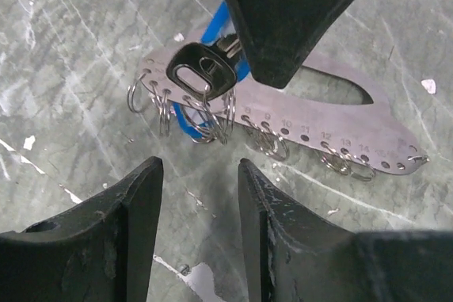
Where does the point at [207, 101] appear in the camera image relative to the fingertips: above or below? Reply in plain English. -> In the camera image, the point at [207, 101] is above the fingertips.
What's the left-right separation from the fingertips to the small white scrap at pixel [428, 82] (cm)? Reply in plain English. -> The left-right offset of the small white scrap at pixel [428, 82] with respect to the end effector is 13.8 centimetres to the right.
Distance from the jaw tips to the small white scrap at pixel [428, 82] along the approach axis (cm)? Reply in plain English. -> Depth-wise, along the approach, the small white scrap at pixel [428, 82] lies in front of the fingers by 7.2 centimetres.
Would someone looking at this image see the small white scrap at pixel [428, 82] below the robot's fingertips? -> No.
